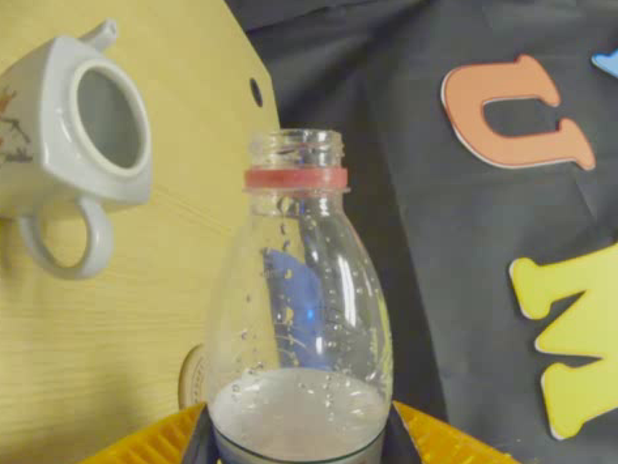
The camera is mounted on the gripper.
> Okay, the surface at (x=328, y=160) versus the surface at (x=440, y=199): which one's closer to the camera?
The surface at (x=328, y=160).
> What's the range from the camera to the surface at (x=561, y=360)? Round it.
Around 60 cm.
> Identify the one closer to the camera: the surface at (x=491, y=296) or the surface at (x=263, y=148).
The surface at (x=263, y=148).
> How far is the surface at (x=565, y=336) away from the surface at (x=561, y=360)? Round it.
Around 5 cm.
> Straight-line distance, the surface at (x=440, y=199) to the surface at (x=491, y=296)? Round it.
Around 21 cm.
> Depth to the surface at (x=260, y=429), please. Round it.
Around 10 cm.
